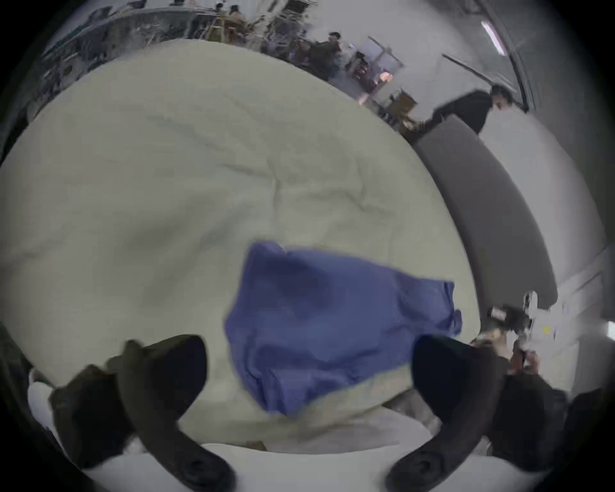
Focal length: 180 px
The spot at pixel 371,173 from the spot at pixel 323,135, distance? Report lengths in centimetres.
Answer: They're about 16.3 cm apart.
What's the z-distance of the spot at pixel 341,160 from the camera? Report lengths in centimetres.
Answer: I'd estimate 38.7 cm.
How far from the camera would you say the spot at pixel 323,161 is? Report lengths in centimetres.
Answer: Approximately 34.5 cm.
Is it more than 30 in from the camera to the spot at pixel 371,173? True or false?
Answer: false
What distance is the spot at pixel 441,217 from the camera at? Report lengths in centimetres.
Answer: That's 72.3 cm.
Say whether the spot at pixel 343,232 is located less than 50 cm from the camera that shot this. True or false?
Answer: true
